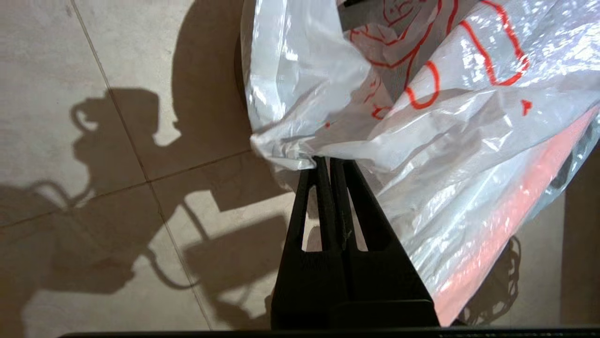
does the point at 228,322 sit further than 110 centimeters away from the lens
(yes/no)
No.
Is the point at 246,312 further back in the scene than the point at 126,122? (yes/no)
Yes.
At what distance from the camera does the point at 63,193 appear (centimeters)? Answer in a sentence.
The depth at the point at 63,193 is 34.7 centimeters.
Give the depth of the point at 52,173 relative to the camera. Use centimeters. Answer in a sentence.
The range from the camera to the point at 52,173 is 33.9 centimeters.
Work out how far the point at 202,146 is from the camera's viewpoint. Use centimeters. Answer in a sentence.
From where the picture was taken, the point at 202,146 is about 39.3 centimeters away.
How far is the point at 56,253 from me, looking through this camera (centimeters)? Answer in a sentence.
The z-distance from the camera to the point at 56,253 is 35.8 centimeters.
